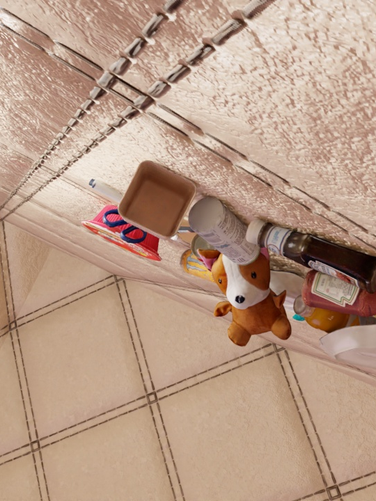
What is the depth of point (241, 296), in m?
1.041
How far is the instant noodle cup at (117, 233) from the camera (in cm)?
141.1
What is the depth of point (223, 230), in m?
0.953
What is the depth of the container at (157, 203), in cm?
94.1
